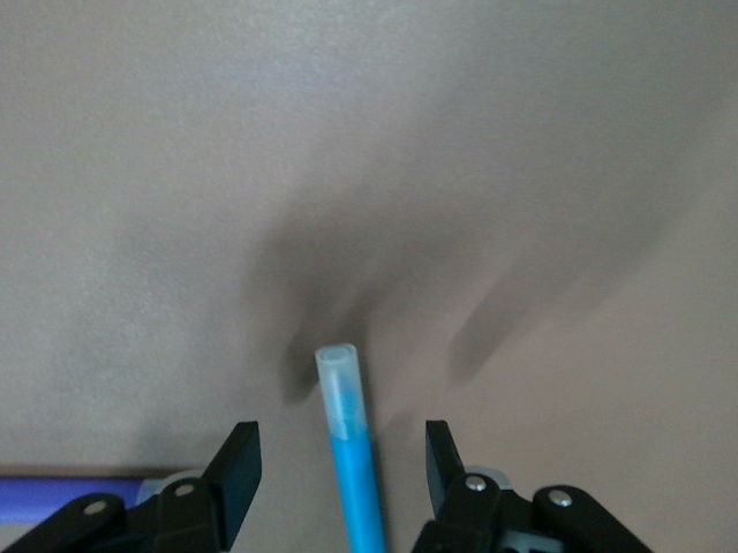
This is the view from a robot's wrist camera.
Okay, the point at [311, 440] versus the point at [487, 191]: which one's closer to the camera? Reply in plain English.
The point at [487, 191].
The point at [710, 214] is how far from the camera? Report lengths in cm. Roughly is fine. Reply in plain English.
Maybe 17 centimetres.
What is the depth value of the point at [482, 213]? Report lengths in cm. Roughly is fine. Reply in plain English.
16 centimetres, roughly.
